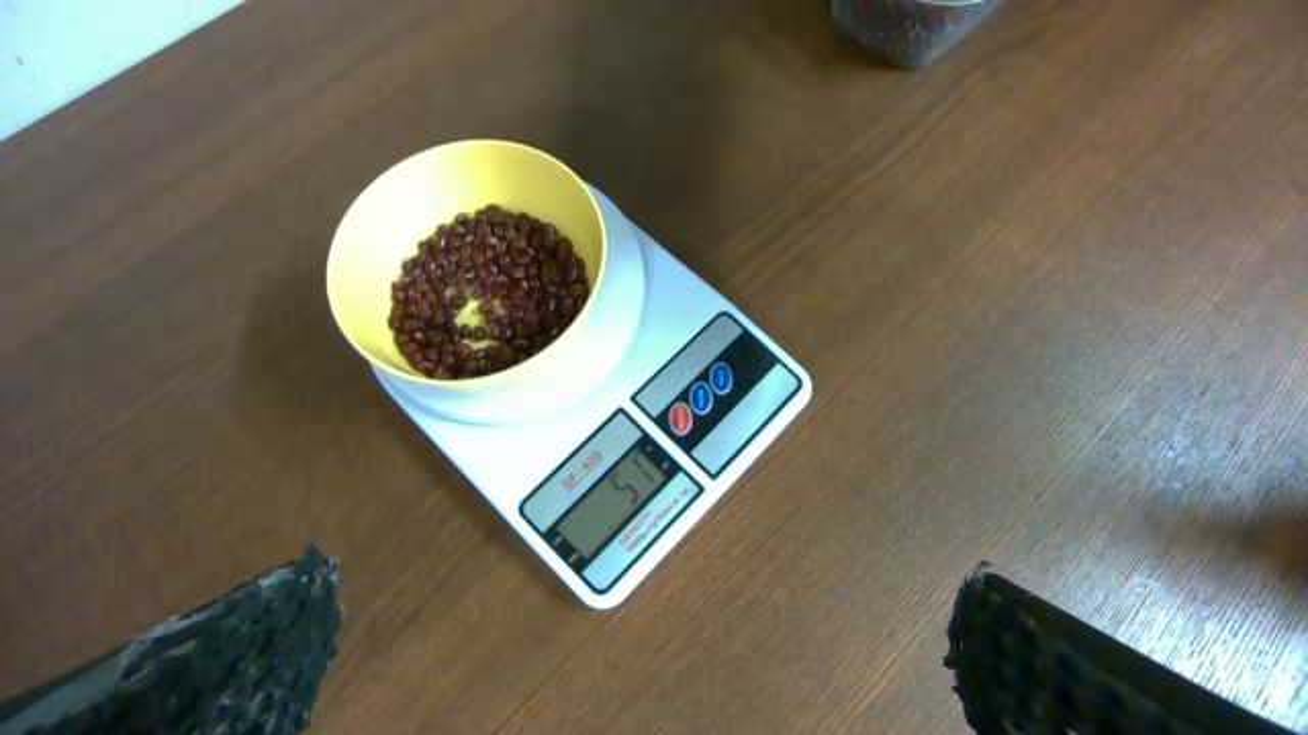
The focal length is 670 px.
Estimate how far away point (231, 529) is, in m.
0.32
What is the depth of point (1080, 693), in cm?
7.2
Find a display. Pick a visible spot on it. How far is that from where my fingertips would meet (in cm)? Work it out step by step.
Where the fingertips would meet: at (648, 604), depth ≈ 9.5 cm
Display: at (620, 493), depth ≈ 30.6 cm
Forward = object depth - fingertip depth = 30.6 - 9.5 = 21.1 cm
Right of the fingertips ≈ -1.5 cm
Down from the fingertips ≈ 2.3 cm
Distance = √(forward² + right² + down²) = √(21.1² + (-1.5)² + 2.3²) = 21.3 cm
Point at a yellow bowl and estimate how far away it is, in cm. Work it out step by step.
Pixel: (471, 174)
Edge pixels: (328, 265), (603, 265)
Size in pixels = 603 - 328 = 275 px
Actual size ≈ 11.9 cm
Distance = focal length · actual size / size in pixels = 670 · 11.9 / 275 = 29.0 cm
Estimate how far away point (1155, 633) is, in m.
0.30
